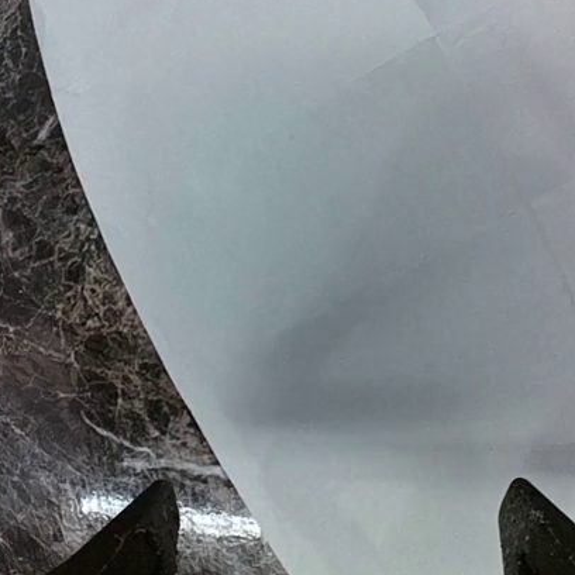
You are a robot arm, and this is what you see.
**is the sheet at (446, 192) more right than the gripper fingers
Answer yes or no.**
Yes

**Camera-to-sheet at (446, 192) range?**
0.103 m

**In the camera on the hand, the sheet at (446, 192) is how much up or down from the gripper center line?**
Up 0.057 m

